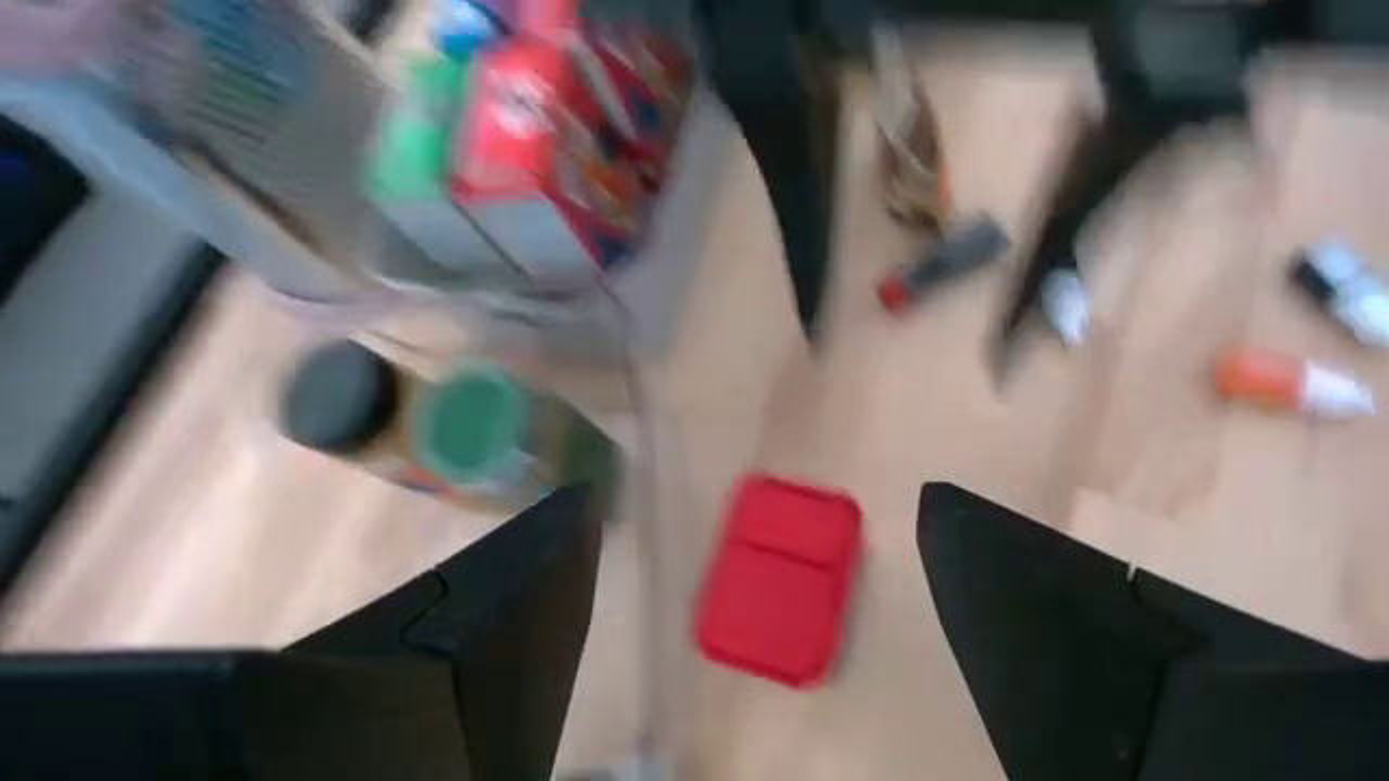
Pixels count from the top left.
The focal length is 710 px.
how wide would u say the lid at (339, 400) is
4.2 cm
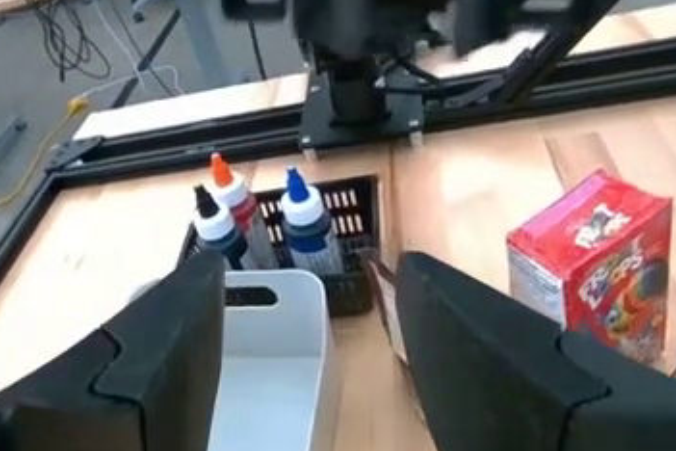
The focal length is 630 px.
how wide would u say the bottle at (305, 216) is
3.4 cm
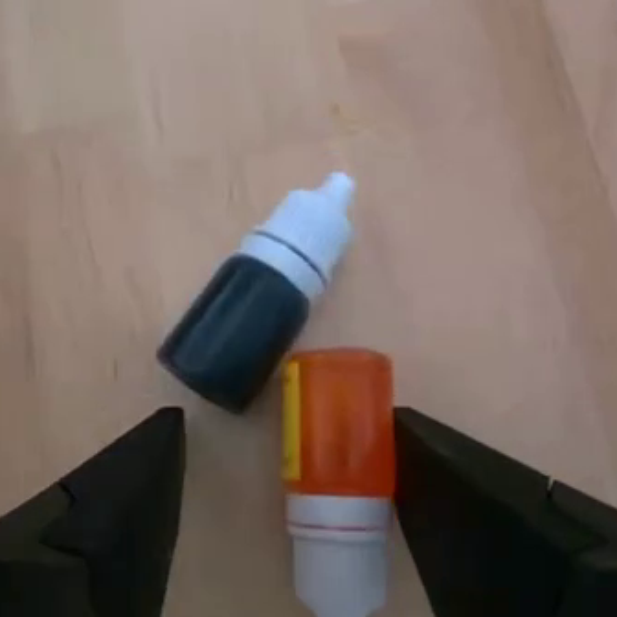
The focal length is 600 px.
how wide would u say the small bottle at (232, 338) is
1.5 cm
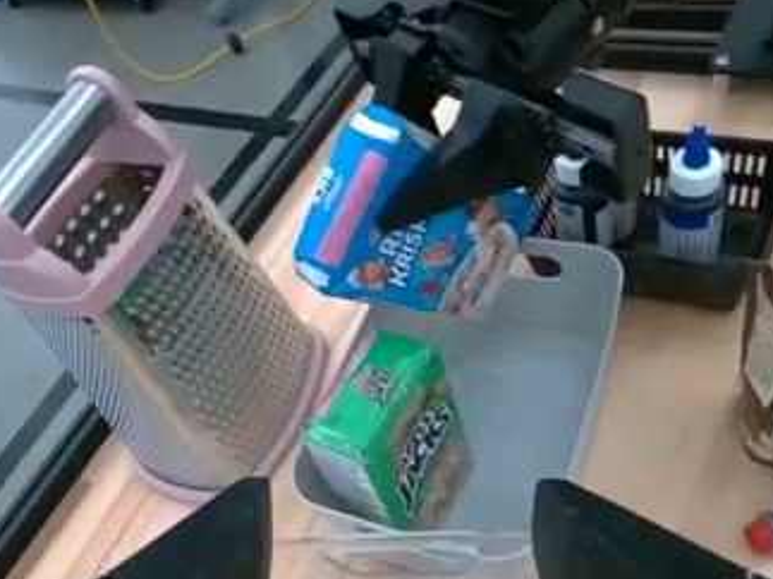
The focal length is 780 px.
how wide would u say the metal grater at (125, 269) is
12.1 cm
